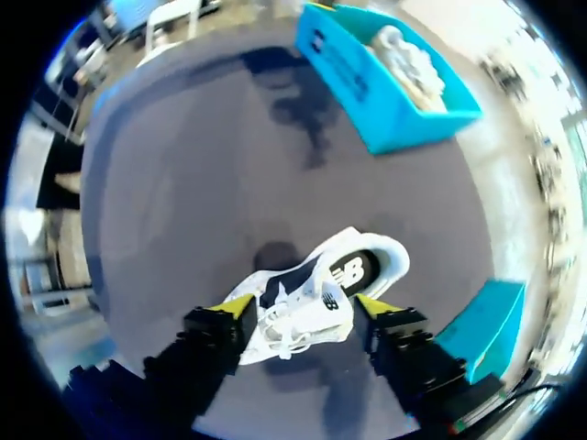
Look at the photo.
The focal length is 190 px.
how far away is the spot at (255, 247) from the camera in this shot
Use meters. 0.272 meters
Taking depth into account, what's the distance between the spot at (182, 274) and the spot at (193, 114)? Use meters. 0.288 meters
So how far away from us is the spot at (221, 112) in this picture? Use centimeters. 28.3 centimeters
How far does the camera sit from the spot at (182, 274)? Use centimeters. 24.7 centimeters
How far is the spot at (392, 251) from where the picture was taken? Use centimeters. 19.7 centimeters
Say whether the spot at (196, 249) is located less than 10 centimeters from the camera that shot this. no
